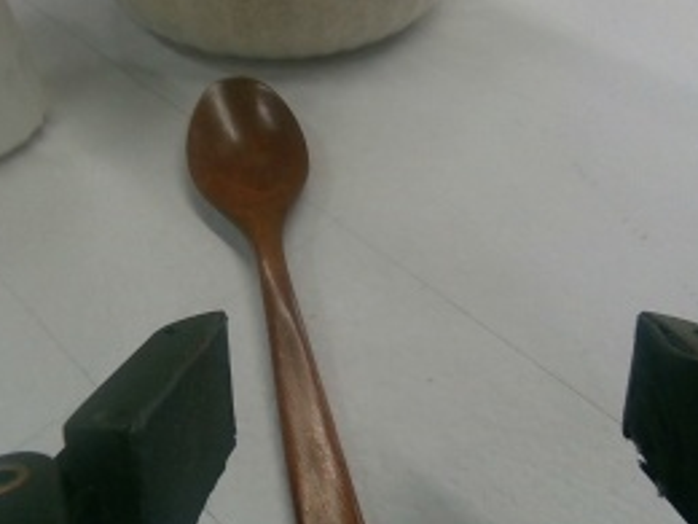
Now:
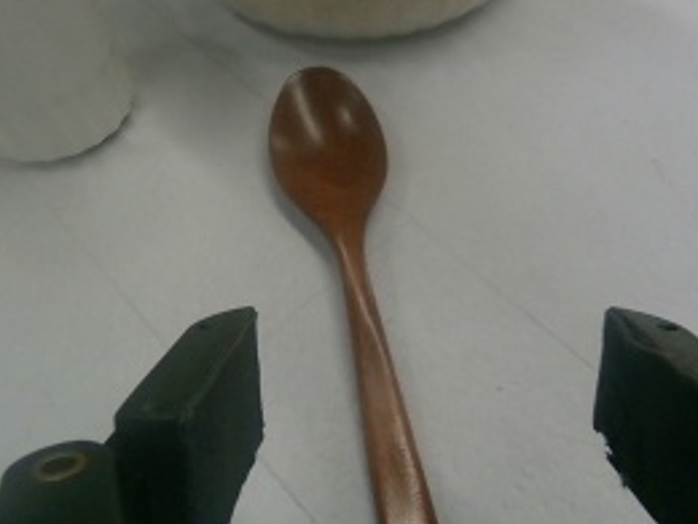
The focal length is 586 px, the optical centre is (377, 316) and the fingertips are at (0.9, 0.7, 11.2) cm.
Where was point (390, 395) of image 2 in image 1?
[309, 388]
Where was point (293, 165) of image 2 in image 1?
[212, 170]
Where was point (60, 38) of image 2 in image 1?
out of view
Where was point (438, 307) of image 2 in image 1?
[363, 303]
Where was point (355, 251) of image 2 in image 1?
[275, 250]
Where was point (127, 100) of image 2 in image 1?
[39, 113]
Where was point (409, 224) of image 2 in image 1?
[332, 225]
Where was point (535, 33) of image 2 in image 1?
[455, 56]
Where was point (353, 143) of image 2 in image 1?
[274, 149]
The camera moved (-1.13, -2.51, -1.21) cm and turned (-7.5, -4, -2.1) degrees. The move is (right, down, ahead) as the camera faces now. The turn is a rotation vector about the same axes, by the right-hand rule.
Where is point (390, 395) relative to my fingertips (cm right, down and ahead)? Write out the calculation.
Same point in image 1: (309, 388)
Lens distortion: small
Without the rotation = (309, 388) rotated by (7.5, 4, 2.1) degrees = (349, 309)
Parallax in y = 309 − 395 = -86 px
Pixels from centre = 309 − 316 = -7 px
Depth = (focal length × move down − pixels from centre × move ahead) / parallax = (586 × (-2.51) − (-7) × (-1.21)) / (-86) = (-1470.86 − 8.47) / (-86) = -1479.33 / (-86) = 17.2 cm
Right of the camera = (x − centre x) × depth / focal length = (390 − 377) × 17.2 / 586 = 0.4 cm
Down from the camera = (y − centre y) × depth / focal length = (395 − 316) × 17.2 / 586 = 2.3 cm
From the fingertips = (right, down, depth) − fingertips = (0.4, 2.3, 17.2) − (0.9, 0.7, 11.2) = (-0.5, 1.6, 6.0) cm
Between the fingers? no
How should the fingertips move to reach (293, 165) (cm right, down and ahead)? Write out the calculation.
Same point in image 1: (212, 170)
Lens distortion: small
Without the rotation = (212, 170) rotated by (7.5, 4, 2.1) degrees = (256, 83)
Parallax in y = 83 − 165 = -82 px
Pixels from centre = 83 − 316 = -233 px
Depth = (focal length × move down − pixels from centre × move ahead) / parallax = (586 × (-2.51) − (-233) × (-1.21)) / (-82) = (-1470.86 − 281.93) / (-82) = -1752.79 / (-82) = 21.4 cm
Right of the camera = (x − centre x) × depth / focal length = (293 − 377) × 21.4 / 586 = -3.1 cm
Down from the camera = (y − centre y) × depth / focal length = (165 − 316) × 21.4 / 586 = -5.5 cm
From the fingertips = (right, down, depth) − fingertips = (-3.1, -5.5, 21.4) − (0.9, 0.7, 11.2) = (-4.0, -6.2, 10.2) cm
Between the fingers? no
